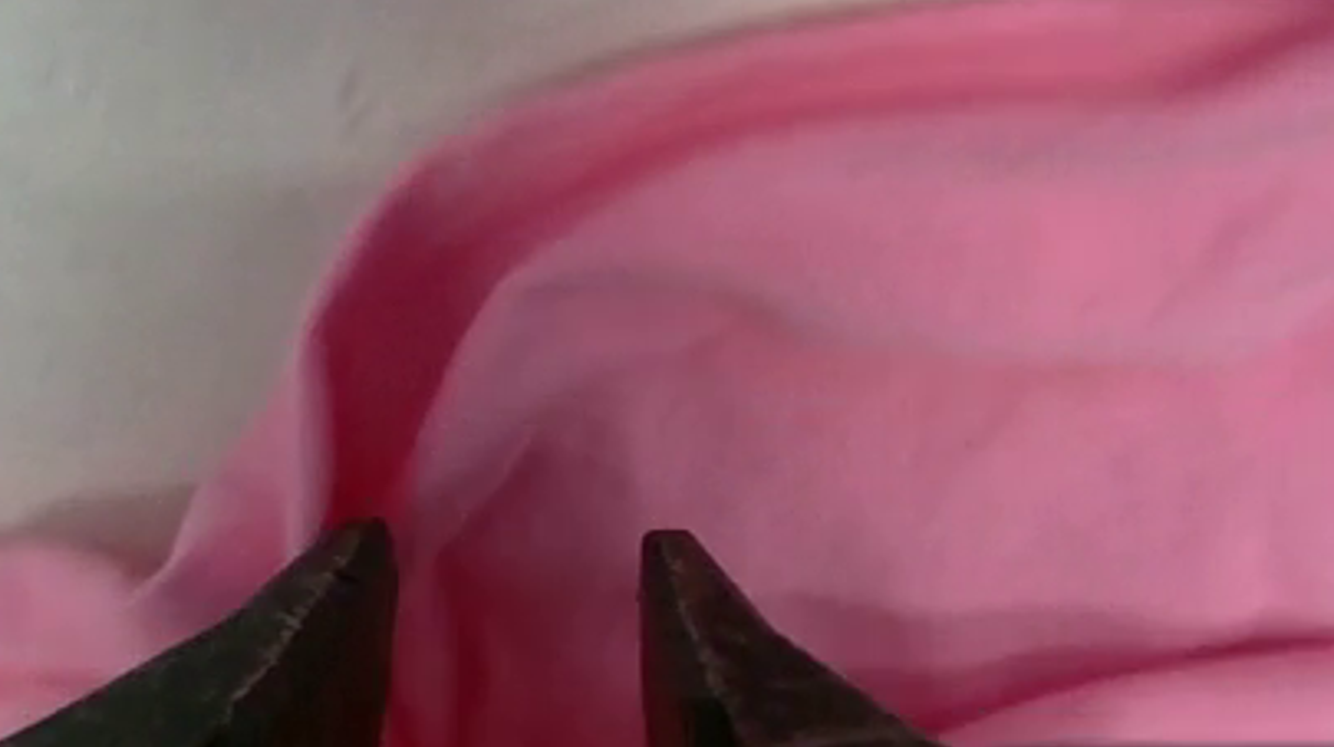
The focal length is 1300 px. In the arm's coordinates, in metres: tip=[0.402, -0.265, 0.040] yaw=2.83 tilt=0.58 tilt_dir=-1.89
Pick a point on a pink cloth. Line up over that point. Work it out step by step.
Pink cloth: pixel (1134, 366)
Spot straight below the gripper: (513, 538)
Offset right in the image ≈ 0.068 m
Offset up in the image ≈ 0.023 m
Image right, in the arm's axes = (cos(yaw), sin(yaw)) = (cos(2.83), sin(2.83)) = (-0.952, 0.307)
Image up, in the arm's axes = (-sin(yaw), cos(yaw)) = (-0.307, -0.952)
Move = offset right · image right + offset up · image up = 0.068 · (-0.952, 0.307) + 0.023 · (-0.307, -0.952) = (-0.072, -0.001) m
Goal = tip + move = (0.402, -0.265) + (-0.072, -0.001) = (0.330, -0.266) m
Length of the move = √((-0.072)² + (-0.001)²) = 0.072 m
Lined up before moving (within 0.02 m)? 0.072 ≥ 0.02, so no
